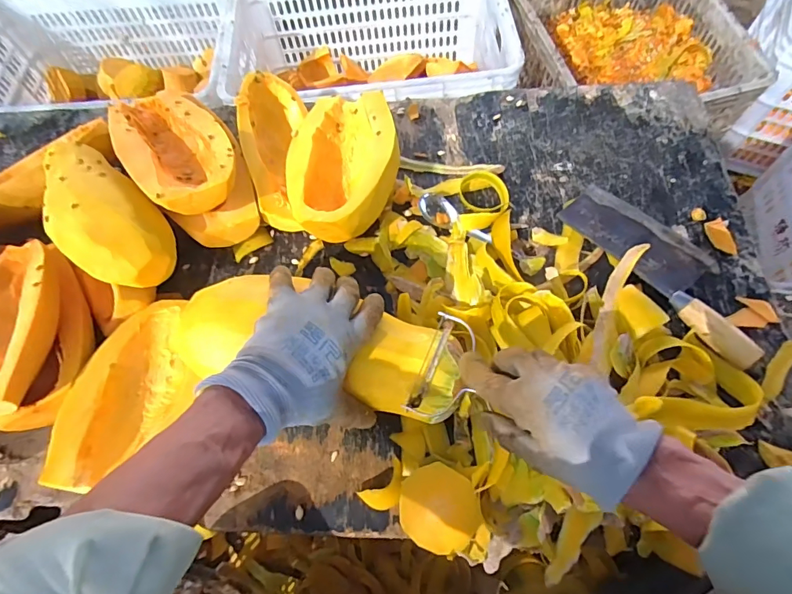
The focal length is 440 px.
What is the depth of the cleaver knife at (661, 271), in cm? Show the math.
Edge pixels: (575, 197), (763, 357)
Real span across the view ≈ 29.2 cm
Span in the image = √((763 − 575)² + (357 − 197)²) = 247 px
Depth = focal length × real span / span in the image = 440 × 29.2 / 247 = 52.0 cm
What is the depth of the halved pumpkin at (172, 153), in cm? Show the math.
Edge pixels: (112, 147), (237, 147)
Real span across the view ≈ 15.6 cm
Span in the image = 237 − 112 = 125 px
Depth = focal length × real span / span in the image = 440 × 15.6 / 125 = 54.9 cm
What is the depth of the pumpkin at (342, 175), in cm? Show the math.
Edge pixels: (338, 96), (338, 243)
Real span across the view ≈ 19.1 cm
Span in the image = 243 − 96 = 147 px
Depth = focal length × real span / span in the image = 440 × 19.1 / 147 = 57.2 cm
